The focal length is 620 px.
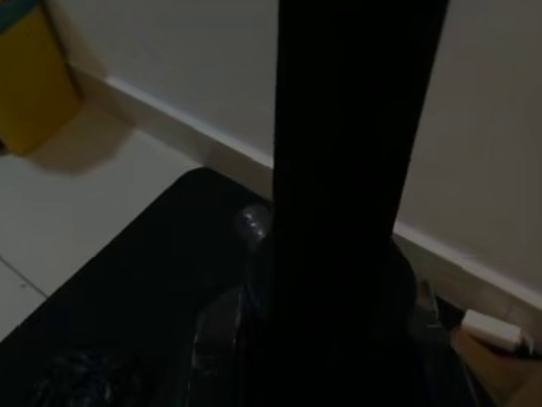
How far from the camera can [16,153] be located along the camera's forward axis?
0.994 meters

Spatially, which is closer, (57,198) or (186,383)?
(186,383)

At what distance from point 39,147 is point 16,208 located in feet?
0.413

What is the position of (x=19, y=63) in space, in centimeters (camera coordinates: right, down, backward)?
(-37.8, -21.0, -91.9)

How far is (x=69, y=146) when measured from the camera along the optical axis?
0.995 meters

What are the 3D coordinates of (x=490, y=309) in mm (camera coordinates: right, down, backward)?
(253, 123, -694)

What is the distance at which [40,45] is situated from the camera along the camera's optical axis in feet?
3.089

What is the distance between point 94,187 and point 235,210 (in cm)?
23.4

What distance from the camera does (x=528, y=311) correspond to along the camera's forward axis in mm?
654

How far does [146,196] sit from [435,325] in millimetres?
851

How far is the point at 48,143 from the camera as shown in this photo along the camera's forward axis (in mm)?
1005

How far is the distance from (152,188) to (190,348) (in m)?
0.857

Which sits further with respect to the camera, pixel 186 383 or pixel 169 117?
pixel 169 117

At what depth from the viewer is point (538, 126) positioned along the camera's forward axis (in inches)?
20.10

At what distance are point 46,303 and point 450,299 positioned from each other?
1.710ft

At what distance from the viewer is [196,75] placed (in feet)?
2.670

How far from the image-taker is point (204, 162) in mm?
926

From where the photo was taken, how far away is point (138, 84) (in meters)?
0.928

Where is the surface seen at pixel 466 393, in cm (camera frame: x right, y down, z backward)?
(2.3, 2.3, -7.2)
